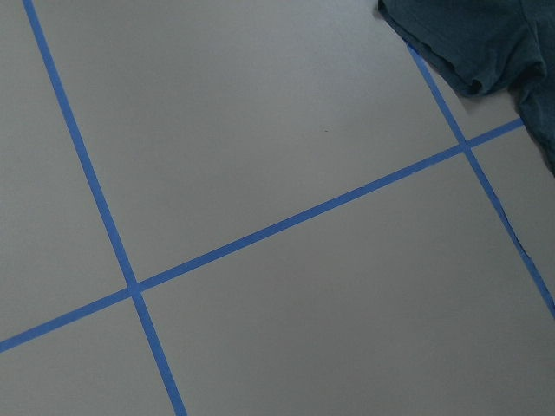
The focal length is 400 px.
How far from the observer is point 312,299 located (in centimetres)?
42.7

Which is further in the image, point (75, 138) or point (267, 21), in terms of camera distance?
point (267, 21)

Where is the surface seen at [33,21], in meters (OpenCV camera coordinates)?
(-0.282, -0.219, 0.463)

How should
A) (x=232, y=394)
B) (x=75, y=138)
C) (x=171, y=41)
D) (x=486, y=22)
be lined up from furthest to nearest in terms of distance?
(x=486, y=22), (x=171, y=41), (x=75, y=138), (x=232, y=394)

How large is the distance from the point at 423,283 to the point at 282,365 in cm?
17.5

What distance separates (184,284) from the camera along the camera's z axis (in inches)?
16.56

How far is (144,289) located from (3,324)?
0.463ft

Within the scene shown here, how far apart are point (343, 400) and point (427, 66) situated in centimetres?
39.4

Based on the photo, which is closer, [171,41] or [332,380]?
[332,380]

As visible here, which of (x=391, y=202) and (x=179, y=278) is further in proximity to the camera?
(x=391, y=202)

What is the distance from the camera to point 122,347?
0.405 metres

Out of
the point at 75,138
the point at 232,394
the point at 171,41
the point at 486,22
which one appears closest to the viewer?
the point at 232,394

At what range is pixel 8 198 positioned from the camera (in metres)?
0.424

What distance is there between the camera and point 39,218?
42.3 centimetres

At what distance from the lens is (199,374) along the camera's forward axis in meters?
0.405

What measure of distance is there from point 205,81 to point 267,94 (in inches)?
2.88

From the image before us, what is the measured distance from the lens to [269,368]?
1.349 ft

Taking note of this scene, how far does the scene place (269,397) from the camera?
15.99 inches

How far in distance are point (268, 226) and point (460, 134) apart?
25.2 centimetres

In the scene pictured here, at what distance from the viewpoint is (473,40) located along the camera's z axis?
0.496 meters

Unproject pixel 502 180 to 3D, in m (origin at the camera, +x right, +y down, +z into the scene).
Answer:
(0.260, -0.034, 0.467)

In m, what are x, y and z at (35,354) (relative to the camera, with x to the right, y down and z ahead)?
(-0.241, 0.144, 0.398)

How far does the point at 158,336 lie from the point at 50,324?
10.8 centimetres
